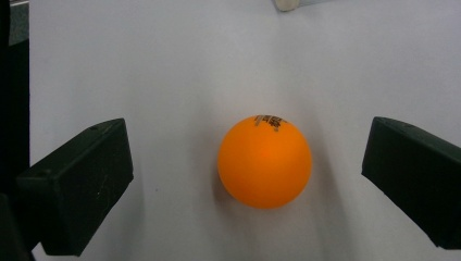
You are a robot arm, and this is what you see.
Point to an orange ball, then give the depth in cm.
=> (264, 161), 9 cm
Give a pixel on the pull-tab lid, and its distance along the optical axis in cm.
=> I can't find the pull-tab lid in this picture.
